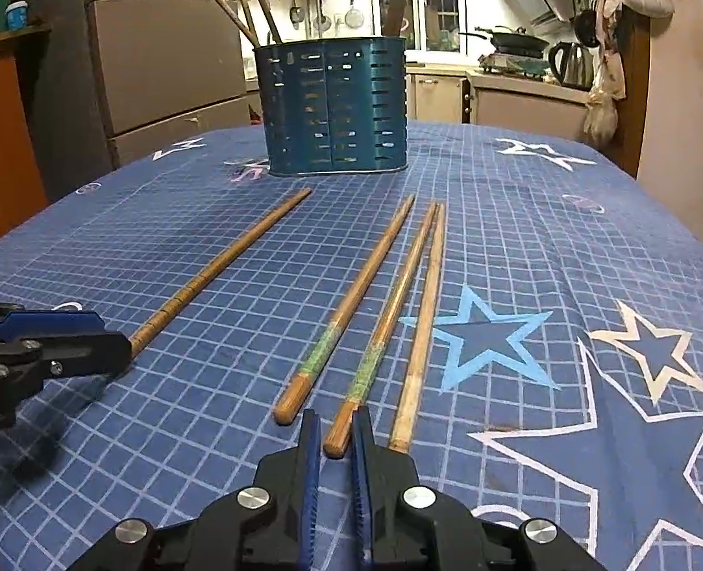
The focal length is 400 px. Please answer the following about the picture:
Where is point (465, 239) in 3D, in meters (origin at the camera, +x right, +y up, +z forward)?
(0.074, 0.031, 0.255)

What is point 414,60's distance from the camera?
288.9cm

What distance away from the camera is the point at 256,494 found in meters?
0.074

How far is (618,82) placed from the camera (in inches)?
38.46

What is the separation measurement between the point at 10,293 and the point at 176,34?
904 mm

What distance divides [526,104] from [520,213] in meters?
1.297

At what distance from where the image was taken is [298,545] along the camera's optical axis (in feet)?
0.209

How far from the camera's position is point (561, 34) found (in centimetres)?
165.7

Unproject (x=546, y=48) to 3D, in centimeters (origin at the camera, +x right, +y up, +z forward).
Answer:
(105.1, 128.8, 169.4)

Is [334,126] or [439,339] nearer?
[439,339]

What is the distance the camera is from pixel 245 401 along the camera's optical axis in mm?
143

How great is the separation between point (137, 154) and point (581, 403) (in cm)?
97.6

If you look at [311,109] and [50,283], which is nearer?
[50,283]

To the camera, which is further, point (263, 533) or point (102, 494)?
point (102, 494)

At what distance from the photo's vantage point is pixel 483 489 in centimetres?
10.6

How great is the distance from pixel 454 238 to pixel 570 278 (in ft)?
0.265

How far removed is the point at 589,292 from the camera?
0.195 metres

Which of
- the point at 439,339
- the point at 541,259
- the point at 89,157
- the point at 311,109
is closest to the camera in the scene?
the point at 439,339

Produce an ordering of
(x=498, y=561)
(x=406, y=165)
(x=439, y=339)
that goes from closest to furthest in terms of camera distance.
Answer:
(x=498, y=561) < (x=439, y=339) < (x=406, y=165)

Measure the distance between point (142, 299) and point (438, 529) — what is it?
205 millimetres

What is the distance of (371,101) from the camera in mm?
355

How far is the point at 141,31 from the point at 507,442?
1050 millimetres

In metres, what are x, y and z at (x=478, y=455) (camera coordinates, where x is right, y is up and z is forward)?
(0.042, -0.054, 0.118)
